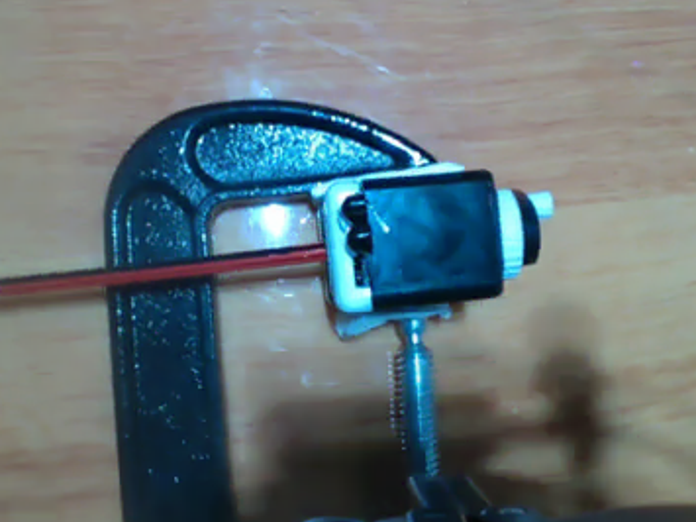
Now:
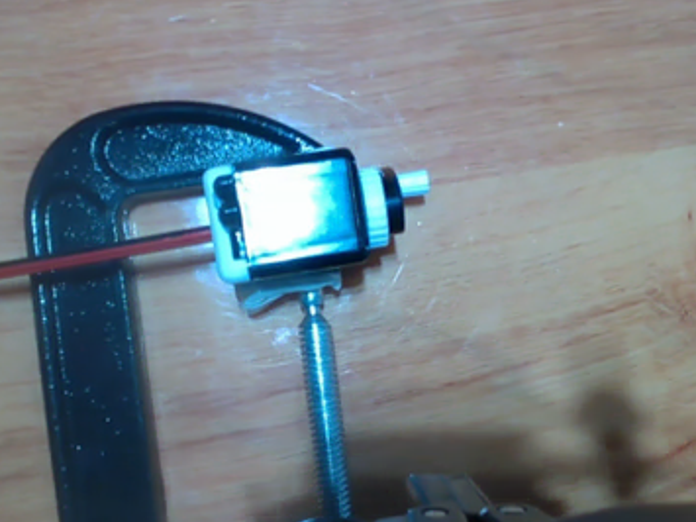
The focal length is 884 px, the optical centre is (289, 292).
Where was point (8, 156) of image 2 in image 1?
[87, 148]
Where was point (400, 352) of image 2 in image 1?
[501, 386]
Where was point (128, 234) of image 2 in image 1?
[216, 242]
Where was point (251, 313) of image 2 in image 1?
[346, 336]
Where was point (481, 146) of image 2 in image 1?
[602, 168]
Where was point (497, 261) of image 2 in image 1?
[611, 294]
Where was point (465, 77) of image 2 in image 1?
[590, 92]
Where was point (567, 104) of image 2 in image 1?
out of view
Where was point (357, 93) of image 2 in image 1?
[472, 102]
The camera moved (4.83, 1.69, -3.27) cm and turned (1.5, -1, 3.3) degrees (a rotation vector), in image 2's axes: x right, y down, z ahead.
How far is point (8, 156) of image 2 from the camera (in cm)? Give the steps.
Same point in image 1: (87, 148)
Lens distortion: small
Without the rotation = (87, 148) rotated by (-1.5, 1, -3.3) degrees = (97, 183)
Parallax in x = 97 - 8 = 89 px
Pixels from centre = 97 - 289 = -192 px
Depth = (focal length × move right - pixels from centre × move ahead) / parallax = (884 × 4.83 - (-192) × (-3.27)) / 89 = (4269.72 - 627.84) / 89 = 3641.88 / 89 = 40.9 cm
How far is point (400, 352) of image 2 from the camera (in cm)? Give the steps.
Same point in image 1: (501, 386)
Lens distortion: small
Without the rotation = (501, 386) rotated by (-1.5, 1, -3.3) degrees = (524, 397)
Parallax in x = 524 - 400 = 124 px
Pixels from centre = 524 - 289 = 235 px
Depth = (focal length × move right - pixels from centre × move ahead) / parallax = (884 × 4.83 - 235 × (-3.27)) / 124 = (4269.72 - (-768.45)) / 124 = 5038.17 / 124 = 40.6 cm
